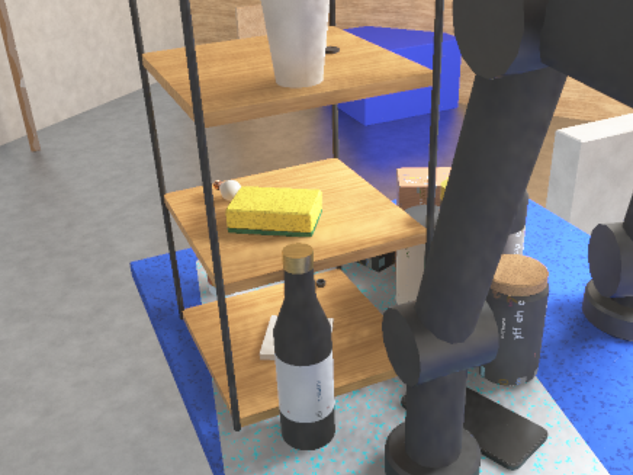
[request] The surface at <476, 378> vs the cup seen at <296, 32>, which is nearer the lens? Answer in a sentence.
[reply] Between the cup seen at <296, 32> and the surface at <476, 378>, the nearer to the camera turns out to be the cup seen at <296, 32>.
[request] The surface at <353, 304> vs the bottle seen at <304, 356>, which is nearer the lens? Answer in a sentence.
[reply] Between the bottle seen at <304, 356> and the surface at <353, 304>, the nearer to the camera turns out to be the bottle seen at <304, 356>.
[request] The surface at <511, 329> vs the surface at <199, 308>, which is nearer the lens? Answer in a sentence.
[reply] Between the surface at <199, 308> and the surface at <511, 329>, the nearer to the camera turns out to be the surface at <511, 329>.
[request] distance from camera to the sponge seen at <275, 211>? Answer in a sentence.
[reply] The camera is separated from the sponge seen at <275, 211> by 788mm.
